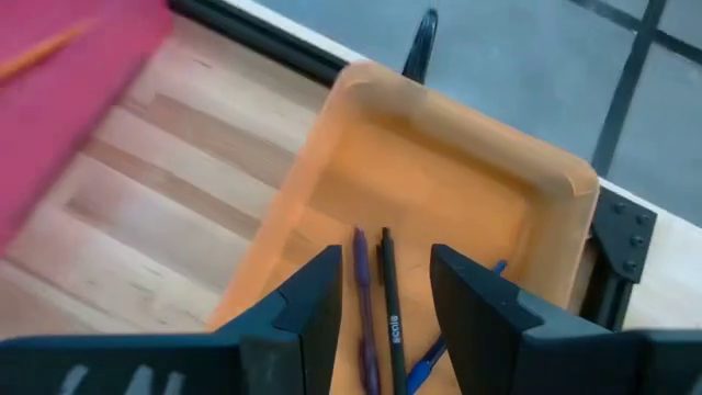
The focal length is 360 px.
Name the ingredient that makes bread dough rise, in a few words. Yeast, usually
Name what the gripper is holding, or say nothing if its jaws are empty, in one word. Nothing
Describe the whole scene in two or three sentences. A dark two-fingered gripper is positioned over an orange plastic bin with a few pens in it, including purple, black and blue ones. The bin sits on a striped wooden surface, with something pink at the upper left. Grey tiles with dark lines between them are visible beyond the edge of the surface.
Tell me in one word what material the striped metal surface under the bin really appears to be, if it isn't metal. Wood
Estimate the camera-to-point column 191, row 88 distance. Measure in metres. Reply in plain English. 0.291 m from the camera.
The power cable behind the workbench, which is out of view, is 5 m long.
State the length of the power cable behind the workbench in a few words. 5 m
